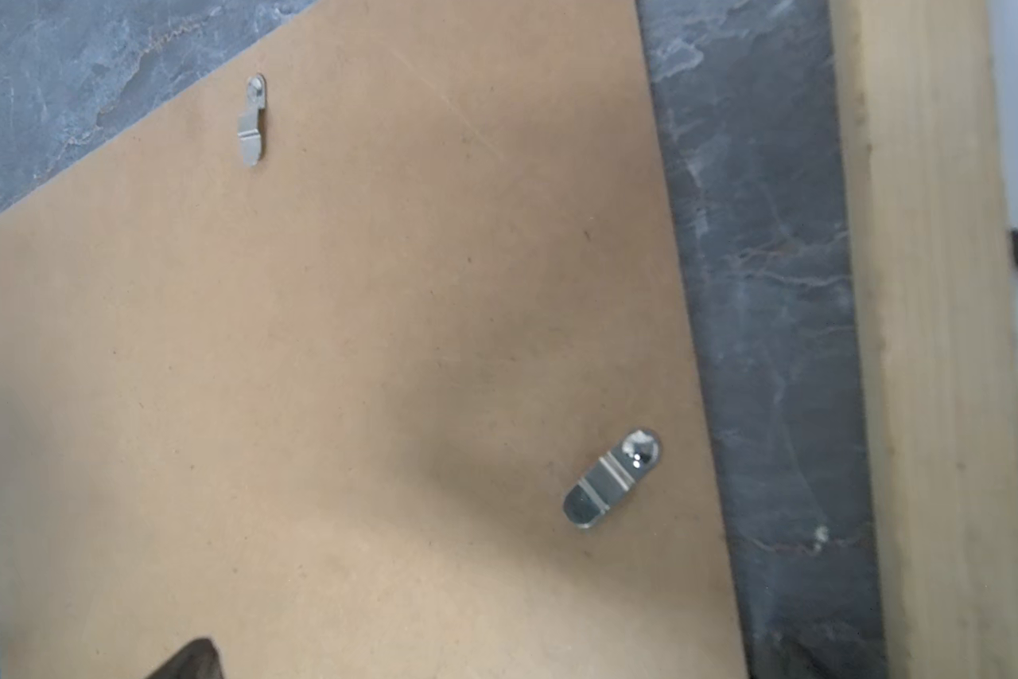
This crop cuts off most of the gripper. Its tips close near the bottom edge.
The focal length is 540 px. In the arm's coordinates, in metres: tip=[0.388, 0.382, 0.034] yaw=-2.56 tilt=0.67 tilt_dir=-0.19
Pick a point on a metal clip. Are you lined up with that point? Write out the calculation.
Metal clip: pixel (628, 459)
Spot straight below the gripper: (539, 612)
Error right in the picture ≈ 0.019 m
Error up in the picture ≈ 0.032 m
Picture right, in the arm's axes = (cos(yaw), sin(yaw)) = (cos(-2.56), sin(-2.56)) = (-0.836, -0.549)
Picture up, in the arm's axes = (-sin(yaw), cos(yaw)) = (0.549, -0.836)
Move = error right · picture right + error up · picture up = 0.019 · (-0.836, -0.549) + 0.032 · (0.549, -0.836) = (0.002, -0.037) m
New position = tip + move = (0.388, 0.382) + (0.002, -0.037) = (0.390, 0.345) m
Distance to move = √(0.002² + (-0.037)²) = 0.037 m
Lined up (within 0.02 m)? 0.037 ≥ 0.02, so no
